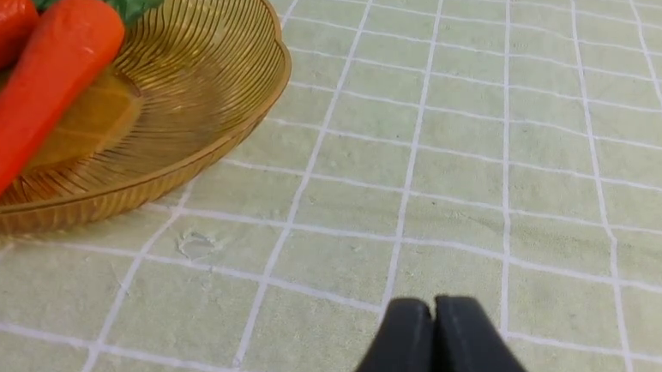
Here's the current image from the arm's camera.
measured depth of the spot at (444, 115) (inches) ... 17.0
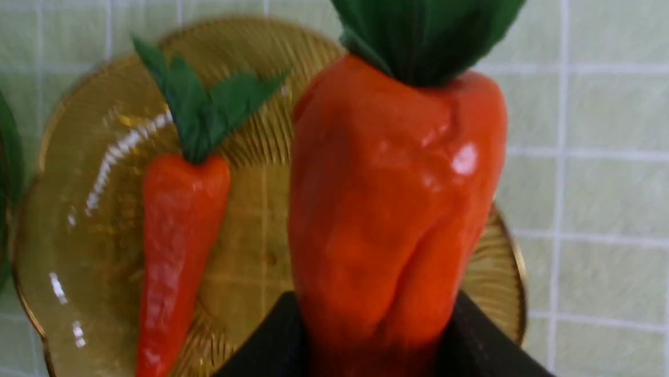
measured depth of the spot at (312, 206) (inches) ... 3.4
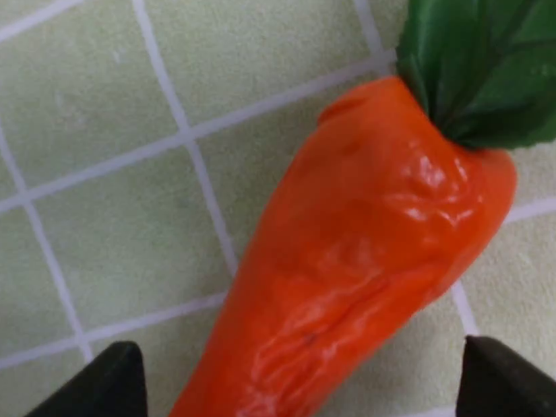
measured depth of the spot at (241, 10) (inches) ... 5.3
